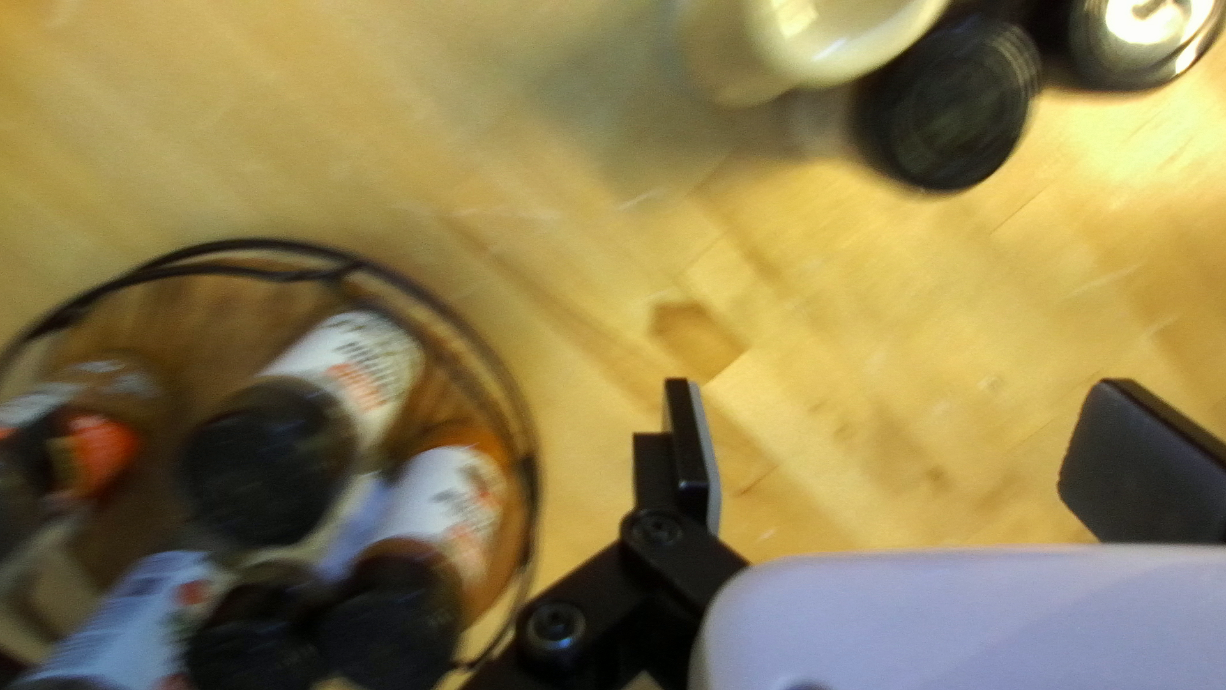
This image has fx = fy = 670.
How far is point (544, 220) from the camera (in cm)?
29.3
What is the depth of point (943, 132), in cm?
18.1
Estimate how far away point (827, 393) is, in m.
0.33
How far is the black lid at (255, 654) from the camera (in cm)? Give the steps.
Actual size ≈ 4.0 cm
Edges: (186, 654), (318, 654)
Apparent size = 318 - 186 = 132 px
Distance = focal length * actual size / apparent size = 670 * 4.0 / 132 = 20.3 cm
